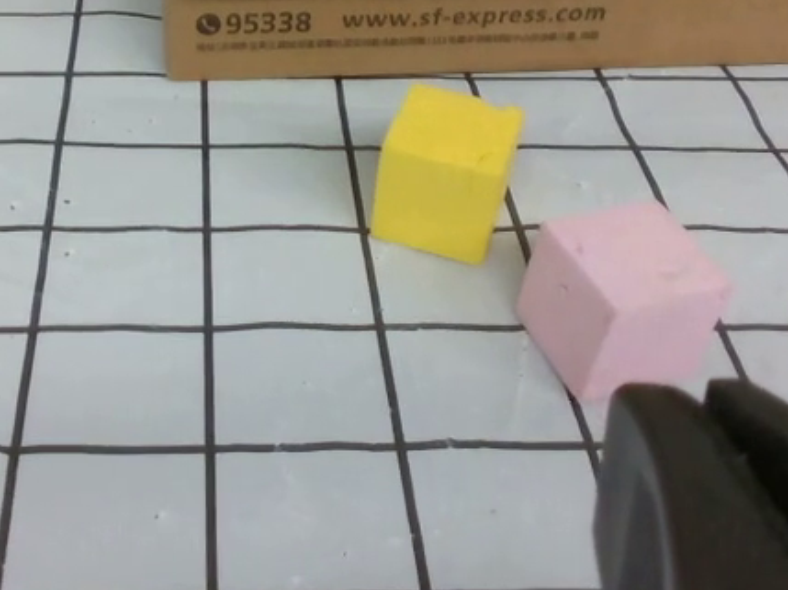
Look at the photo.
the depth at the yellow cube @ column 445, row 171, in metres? 0.306 m
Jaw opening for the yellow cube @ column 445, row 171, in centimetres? 3.5 cm
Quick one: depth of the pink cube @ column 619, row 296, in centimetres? 27.0 cm
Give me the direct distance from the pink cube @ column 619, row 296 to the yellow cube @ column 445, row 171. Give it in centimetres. 5.9 cm
